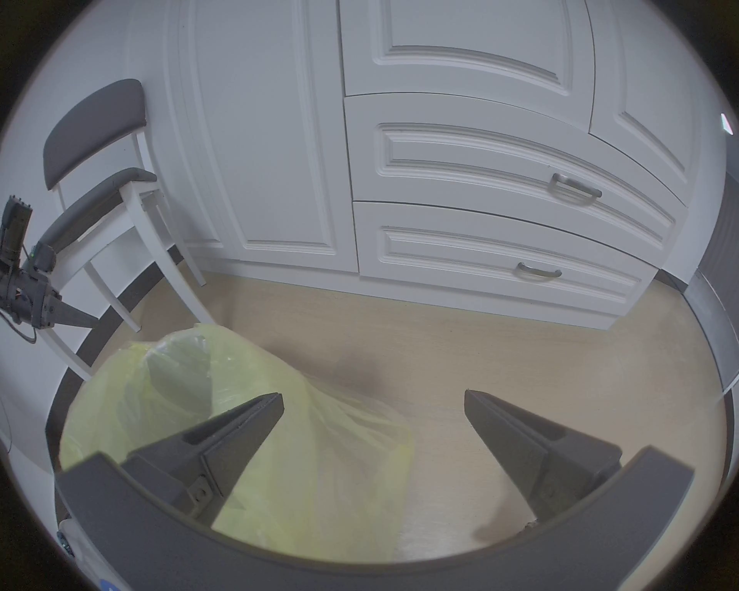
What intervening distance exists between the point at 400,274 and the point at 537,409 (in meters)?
0.418

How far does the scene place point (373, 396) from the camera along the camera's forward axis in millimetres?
356

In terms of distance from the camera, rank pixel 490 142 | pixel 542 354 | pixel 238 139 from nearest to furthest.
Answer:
pixel 490 142 < pixel 238 139 < pixel 542 354

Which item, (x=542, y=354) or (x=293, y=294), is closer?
(x=542, y=354)

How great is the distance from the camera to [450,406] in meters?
0.327

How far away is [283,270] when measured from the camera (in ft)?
1.833

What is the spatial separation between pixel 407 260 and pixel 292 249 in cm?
28.9

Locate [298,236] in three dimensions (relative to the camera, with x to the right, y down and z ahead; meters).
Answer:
(-0.169, -0.142, 0.448)

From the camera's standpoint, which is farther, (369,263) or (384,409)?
(369,263)

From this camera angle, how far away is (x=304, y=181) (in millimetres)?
348

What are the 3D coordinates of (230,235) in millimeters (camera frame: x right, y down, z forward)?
(-405, -176, 497)

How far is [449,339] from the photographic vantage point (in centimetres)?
43.5

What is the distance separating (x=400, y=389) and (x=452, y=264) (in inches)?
10.83

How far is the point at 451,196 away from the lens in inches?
11.86

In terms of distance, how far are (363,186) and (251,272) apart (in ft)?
1.607

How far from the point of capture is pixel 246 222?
0.450m

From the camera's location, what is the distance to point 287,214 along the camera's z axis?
1.350 feet

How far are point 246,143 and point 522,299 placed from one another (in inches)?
27.84

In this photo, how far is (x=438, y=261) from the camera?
1.328 feet

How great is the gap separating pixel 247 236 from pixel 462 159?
53.3 cm

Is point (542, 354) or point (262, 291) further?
point (262, 291)

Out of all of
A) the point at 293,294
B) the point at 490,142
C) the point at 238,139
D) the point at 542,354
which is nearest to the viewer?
the point at 490,142

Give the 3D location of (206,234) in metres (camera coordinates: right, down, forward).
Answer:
(-0.527, -0.198, 0.519)
